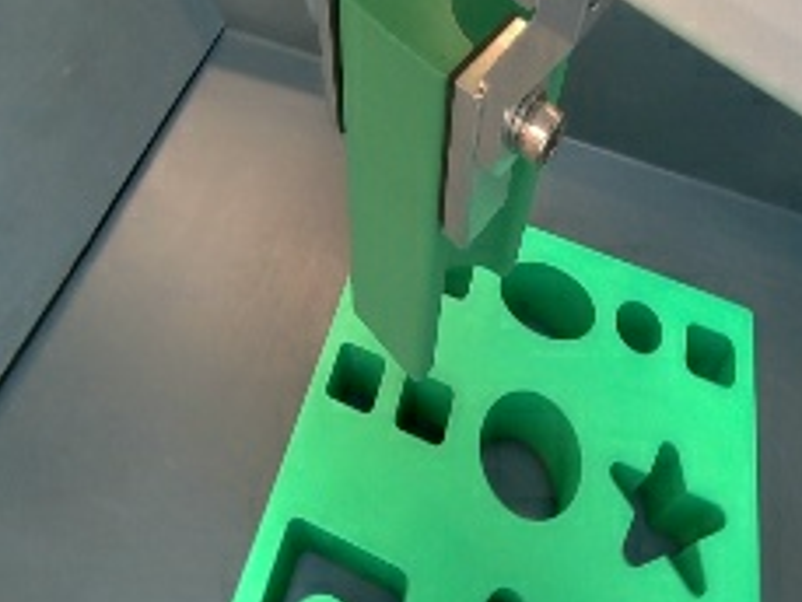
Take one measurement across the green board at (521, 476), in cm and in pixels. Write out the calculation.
True size ~ 24.2 cm
Opposite edges: (278, 476), (754, 476)
Size in the image = 754 - 278 = 476 px
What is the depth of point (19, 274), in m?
0.358
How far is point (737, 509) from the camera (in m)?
0.269
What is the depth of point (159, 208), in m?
0.410
